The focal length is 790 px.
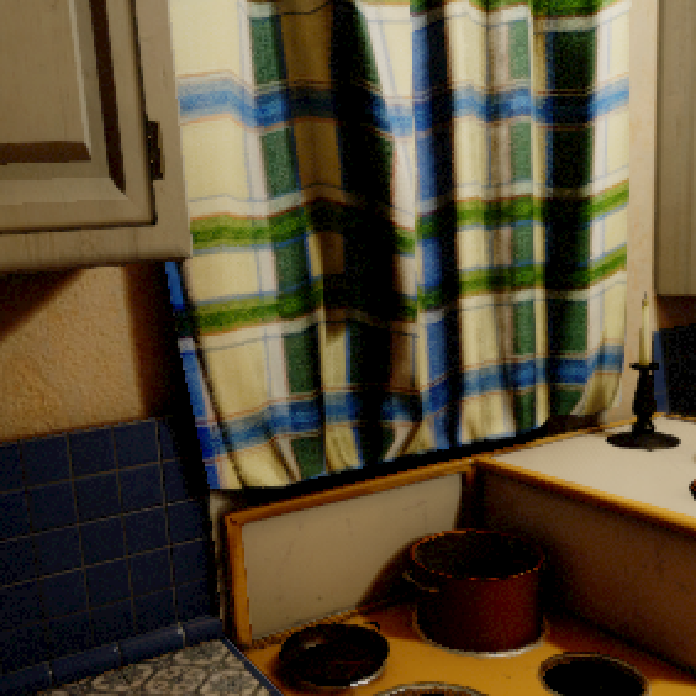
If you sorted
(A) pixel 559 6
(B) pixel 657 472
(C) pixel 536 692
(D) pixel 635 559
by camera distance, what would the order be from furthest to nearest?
1. (A) pixel 559 6
2. (B) pixel 657 472
3. (D) pixel 635 559
4. (C) pixel 536 692

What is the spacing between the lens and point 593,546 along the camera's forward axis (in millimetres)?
1549

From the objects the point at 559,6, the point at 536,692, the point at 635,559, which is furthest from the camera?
the point at 559,6

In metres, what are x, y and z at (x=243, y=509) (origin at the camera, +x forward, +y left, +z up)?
(1.49, 0.21, -0.32)

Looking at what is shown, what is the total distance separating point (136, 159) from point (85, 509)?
0.72 meters

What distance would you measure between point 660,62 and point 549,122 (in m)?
0.43

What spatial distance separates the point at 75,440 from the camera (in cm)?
133

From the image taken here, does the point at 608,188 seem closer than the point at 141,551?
No

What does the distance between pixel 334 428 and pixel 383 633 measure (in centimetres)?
42

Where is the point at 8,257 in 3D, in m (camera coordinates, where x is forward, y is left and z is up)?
(0.82, 0.37, 0.09)

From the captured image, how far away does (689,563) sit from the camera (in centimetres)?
138

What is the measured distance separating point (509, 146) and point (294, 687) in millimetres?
1166

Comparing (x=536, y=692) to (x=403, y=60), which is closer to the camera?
(x=536, y=692)

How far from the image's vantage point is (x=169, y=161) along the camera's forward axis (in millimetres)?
906

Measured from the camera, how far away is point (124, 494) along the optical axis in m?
1.38

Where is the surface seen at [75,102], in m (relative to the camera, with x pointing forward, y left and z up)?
(0.85, 0.30, 0.26)

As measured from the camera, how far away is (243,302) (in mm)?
1444

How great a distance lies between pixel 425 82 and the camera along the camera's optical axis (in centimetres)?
166

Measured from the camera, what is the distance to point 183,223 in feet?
3.02

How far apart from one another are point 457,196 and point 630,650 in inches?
36.7

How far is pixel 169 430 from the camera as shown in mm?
1422

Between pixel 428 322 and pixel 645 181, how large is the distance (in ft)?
2.46

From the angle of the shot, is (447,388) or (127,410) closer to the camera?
(127,410)
